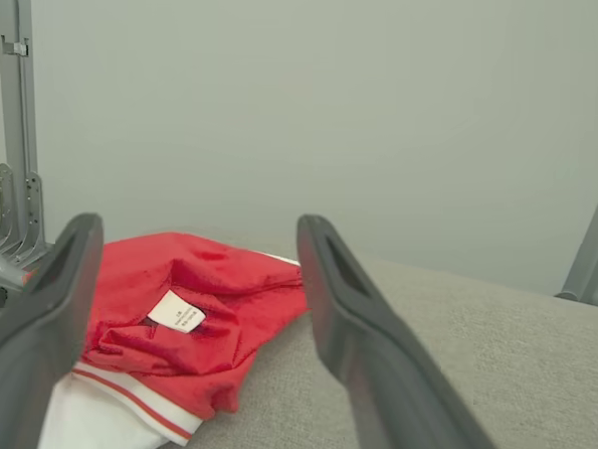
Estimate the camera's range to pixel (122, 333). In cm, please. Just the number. 28.8
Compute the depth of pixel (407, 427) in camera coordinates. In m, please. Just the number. 0.073
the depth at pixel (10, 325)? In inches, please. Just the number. 2.7
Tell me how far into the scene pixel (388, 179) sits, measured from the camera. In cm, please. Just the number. 82.4
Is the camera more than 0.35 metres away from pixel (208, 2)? yep
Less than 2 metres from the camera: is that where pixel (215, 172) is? yep
